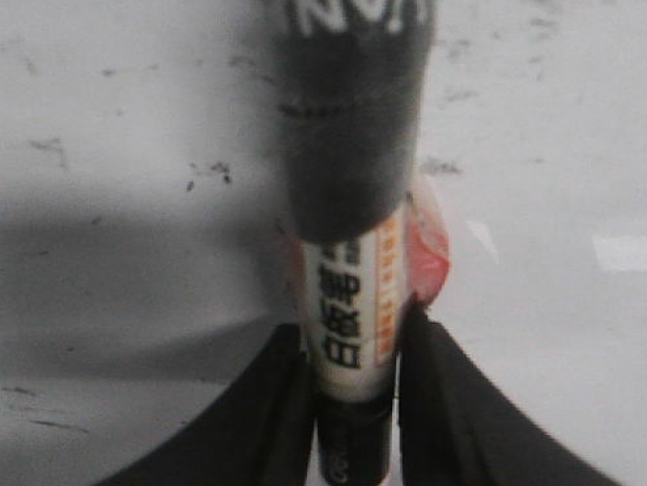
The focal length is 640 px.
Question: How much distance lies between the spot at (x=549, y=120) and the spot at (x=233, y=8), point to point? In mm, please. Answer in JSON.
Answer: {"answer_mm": 58}

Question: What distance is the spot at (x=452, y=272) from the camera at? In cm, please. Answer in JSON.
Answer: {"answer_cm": 13.0}

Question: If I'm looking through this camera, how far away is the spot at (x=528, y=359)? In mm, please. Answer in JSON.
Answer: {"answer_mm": 145}

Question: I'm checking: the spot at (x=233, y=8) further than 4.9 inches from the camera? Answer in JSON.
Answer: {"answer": false}

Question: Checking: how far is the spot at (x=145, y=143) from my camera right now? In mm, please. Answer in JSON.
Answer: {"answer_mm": 113}

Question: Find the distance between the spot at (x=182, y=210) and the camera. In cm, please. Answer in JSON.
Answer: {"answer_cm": 12.1}

